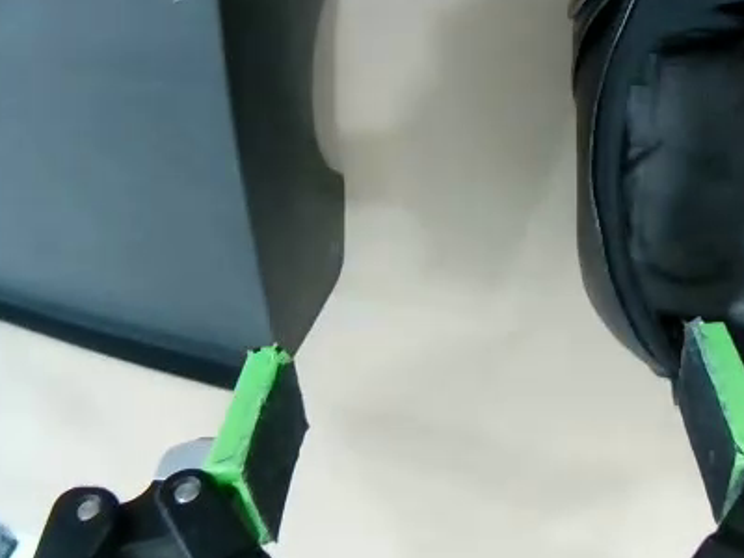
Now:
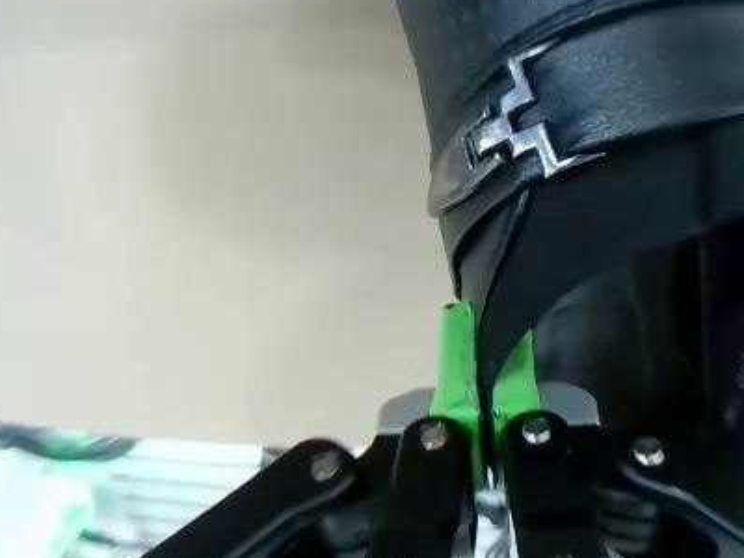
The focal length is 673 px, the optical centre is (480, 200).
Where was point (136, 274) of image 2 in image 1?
hidden
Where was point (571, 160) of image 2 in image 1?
moved
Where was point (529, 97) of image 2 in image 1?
moved
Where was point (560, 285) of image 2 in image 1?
on the gripper
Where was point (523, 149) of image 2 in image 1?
moved
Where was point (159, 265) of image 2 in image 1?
hidden
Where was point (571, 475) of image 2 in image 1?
on the gripper
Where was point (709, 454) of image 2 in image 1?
on the gripper
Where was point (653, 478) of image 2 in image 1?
on the gripper
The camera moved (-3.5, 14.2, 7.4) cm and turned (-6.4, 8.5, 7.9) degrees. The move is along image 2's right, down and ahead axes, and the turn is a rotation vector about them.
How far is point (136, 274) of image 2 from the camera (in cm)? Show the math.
In image 1: hidden, so can't triangulate
Depth by eye ≈ 26.1 cm
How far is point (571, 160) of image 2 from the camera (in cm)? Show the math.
In image 1: it moved, so can't triangulate
Depth by eye ≈ 10.5 cm
